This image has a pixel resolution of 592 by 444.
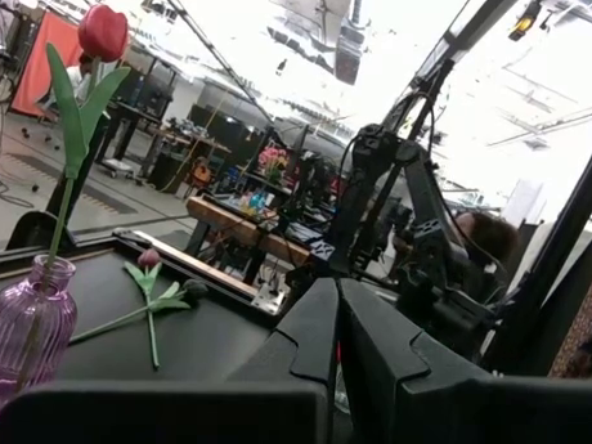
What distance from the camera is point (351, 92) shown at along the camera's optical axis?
16.194 ft

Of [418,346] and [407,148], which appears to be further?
[407,148]

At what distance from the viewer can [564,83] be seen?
3.789 metres

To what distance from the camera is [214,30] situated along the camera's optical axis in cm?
522.0

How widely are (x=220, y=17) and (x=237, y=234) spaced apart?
4.303 m

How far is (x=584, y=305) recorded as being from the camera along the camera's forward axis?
2.979 m

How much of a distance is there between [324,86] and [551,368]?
372.4 centimetres

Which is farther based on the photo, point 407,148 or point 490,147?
point 490,147

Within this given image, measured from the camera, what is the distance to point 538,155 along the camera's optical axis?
4565mm

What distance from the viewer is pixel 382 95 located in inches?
191.47

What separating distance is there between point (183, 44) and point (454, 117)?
348.4 cm

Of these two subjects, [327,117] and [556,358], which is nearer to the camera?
[556,358]

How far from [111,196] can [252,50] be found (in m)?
2.451

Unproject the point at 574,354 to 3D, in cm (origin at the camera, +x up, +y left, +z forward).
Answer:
(-90.3, -189.8, 277.3)

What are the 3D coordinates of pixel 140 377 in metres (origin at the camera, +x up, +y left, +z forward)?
(-0.168, 0.167, 0.448)

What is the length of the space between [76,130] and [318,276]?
1.785ft

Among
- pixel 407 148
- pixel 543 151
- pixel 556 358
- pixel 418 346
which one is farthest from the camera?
pixel 543 151

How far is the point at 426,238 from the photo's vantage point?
624 millimetres

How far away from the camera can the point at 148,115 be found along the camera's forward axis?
211.48 inches

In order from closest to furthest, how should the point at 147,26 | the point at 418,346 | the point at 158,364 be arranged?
1. the point at 418,346
2. the point at 158,364
3. the point at 147,26

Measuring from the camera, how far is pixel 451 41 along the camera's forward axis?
2.665 metres

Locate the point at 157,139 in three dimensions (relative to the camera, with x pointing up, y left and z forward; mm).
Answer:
(1087, 1827, 5541)

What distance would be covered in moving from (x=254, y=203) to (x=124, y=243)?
134.2cm
